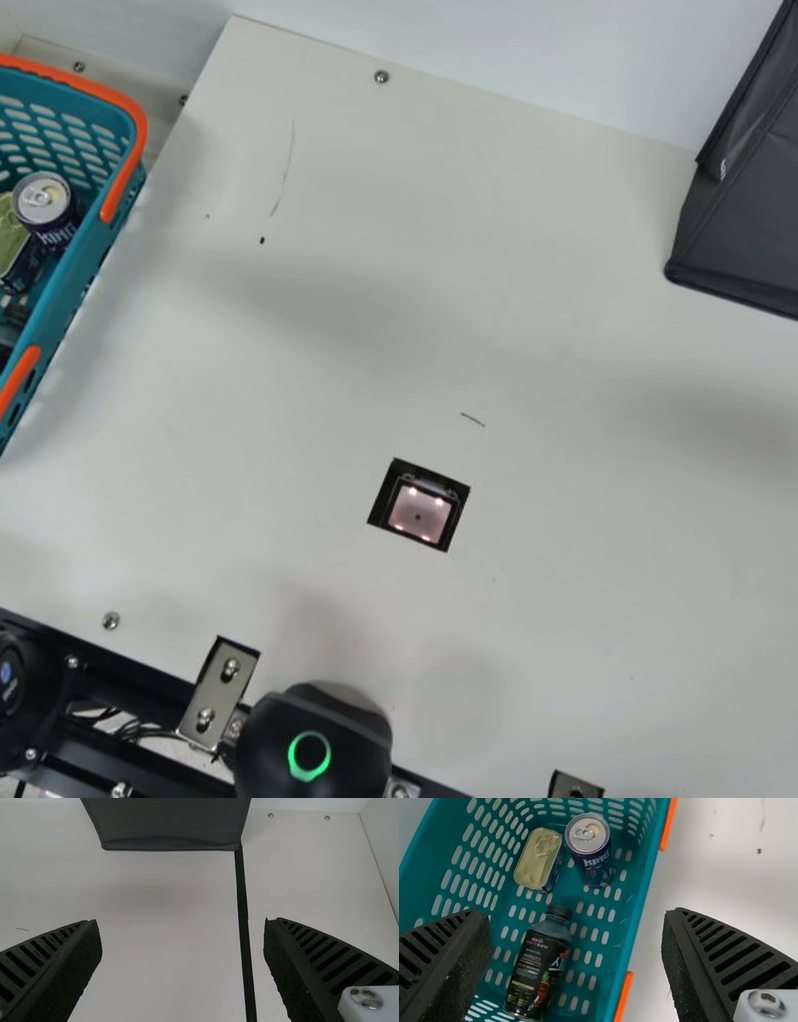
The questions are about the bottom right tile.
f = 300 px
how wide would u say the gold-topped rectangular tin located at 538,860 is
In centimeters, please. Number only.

6.5

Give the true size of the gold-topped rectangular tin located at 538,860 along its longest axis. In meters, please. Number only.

0.102

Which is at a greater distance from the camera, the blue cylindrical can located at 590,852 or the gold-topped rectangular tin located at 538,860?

gold-topped rectangular tin

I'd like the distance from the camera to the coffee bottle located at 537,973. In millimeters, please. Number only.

401

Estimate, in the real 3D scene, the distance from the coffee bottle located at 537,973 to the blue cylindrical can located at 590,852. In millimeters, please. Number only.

182

